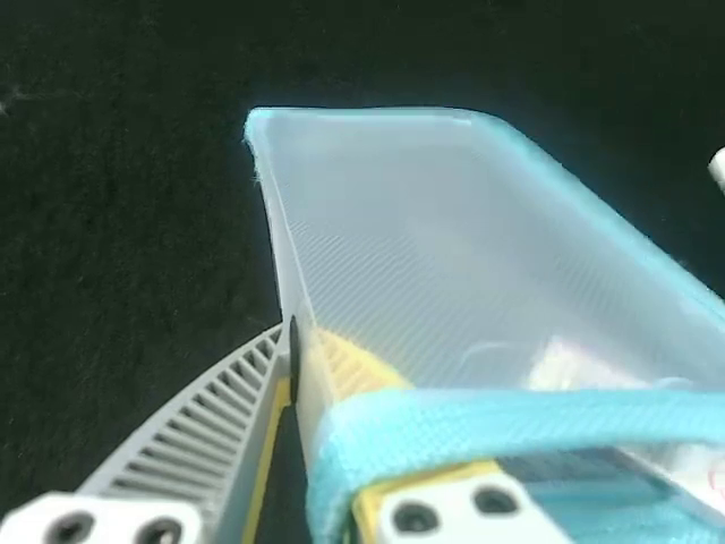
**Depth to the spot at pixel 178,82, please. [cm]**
Roughly 29cm from the viewpoint.

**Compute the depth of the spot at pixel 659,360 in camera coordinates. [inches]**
Its depth is about 9in.

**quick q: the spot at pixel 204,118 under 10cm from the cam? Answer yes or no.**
No

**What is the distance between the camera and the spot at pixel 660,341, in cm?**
About 24cm.

